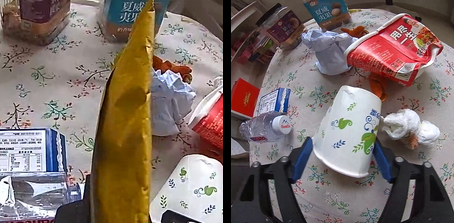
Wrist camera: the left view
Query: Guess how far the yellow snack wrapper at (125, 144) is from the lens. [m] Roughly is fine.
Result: 0.07 m, roughly.
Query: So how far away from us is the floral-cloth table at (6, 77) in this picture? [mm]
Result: 334 mm or so.
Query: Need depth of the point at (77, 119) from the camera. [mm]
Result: 314 mm or so.
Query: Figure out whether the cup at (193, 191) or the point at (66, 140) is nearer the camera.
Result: I'd say the cup at (193, 191).
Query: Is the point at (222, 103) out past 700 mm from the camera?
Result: nope
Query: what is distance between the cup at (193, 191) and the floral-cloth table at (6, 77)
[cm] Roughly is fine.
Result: Estimated: 27 cm.
